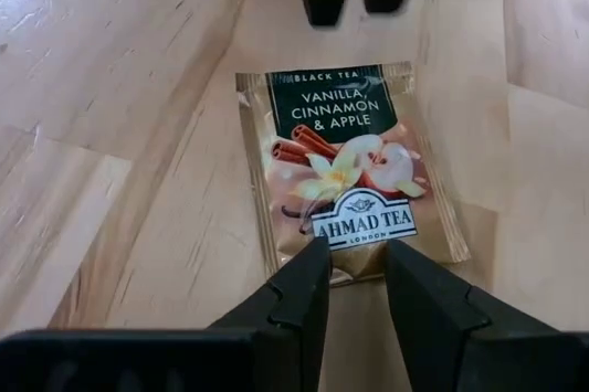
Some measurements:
From where this photo was taken, how far away is the brown-and-white tea packet at [346, 182]? Give it in inches.
3.6 in
What vertical correction in the tool frame aligns the tool tip with the brown-and-white tea packet at [346, 182]? Give it in inches.
Up 1.1 in
Sideways, where's the brown-and-white tea packet at [346, 182] compared to the fingertips? Give it in inches.
Left 0.2 in
